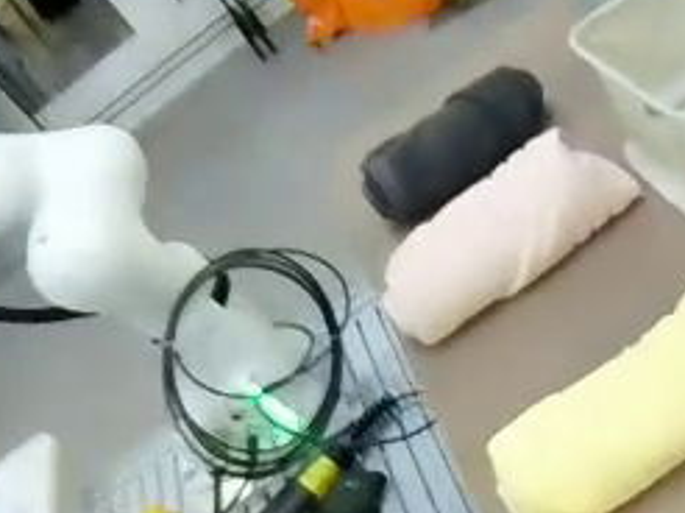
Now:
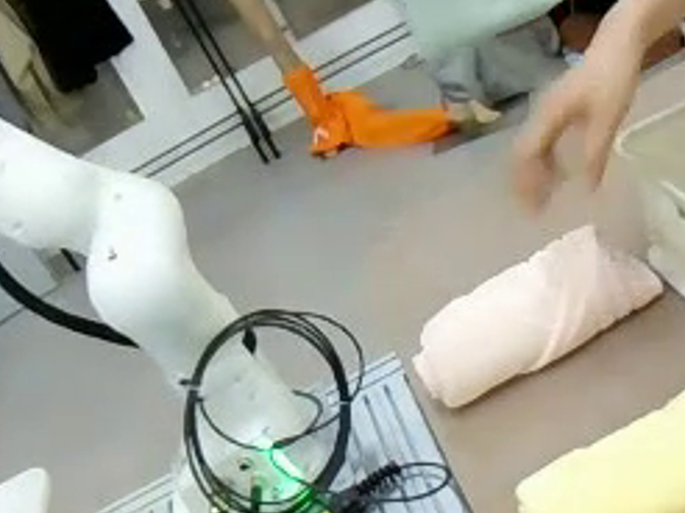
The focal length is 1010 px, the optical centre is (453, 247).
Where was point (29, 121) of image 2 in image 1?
[18, 56]
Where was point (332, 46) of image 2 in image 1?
out of view
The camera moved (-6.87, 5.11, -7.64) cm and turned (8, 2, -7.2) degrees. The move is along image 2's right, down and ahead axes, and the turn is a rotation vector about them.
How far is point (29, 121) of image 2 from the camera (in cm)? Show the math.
In image 1: (18, 56)
Lens distortion: too large to triangulate
Depth by eye ~ 405.0 cm
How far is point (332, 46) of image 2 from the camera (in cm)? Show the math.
In image 1: out of view, so can't triangulate
Depth by eye ~ 442.6 cm
